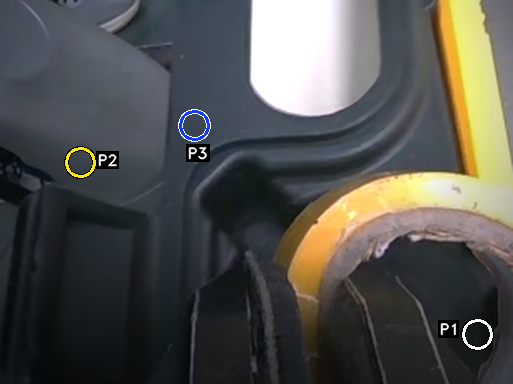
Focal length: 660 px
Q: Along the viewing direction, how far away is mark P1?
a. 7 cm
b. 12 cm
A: b. 12 cm
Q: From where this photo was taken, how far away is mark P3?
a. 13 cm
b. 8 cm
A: a. 13 cm
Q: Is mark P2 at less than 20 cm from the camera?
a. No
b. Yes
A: a. No
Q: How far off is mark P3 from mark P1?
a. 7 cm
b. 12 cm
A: a. 7 cm
